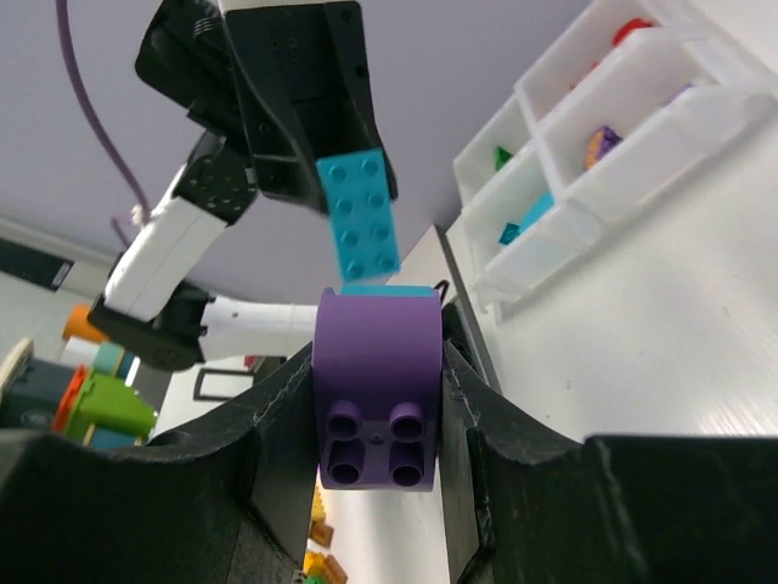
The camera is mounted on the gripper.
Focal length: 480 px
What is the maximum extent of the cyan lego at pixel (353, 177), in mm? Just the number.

59

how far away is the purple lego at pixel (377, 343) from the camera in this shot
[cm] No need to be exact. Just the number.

12

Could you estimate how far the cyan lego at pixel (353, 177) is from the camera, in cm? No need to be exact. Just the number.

23

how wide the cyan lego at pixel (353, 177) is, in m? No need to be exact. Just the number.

0.03

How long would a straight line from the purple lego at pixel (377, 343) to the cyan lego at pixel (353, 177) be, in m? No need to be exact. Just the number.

0.13

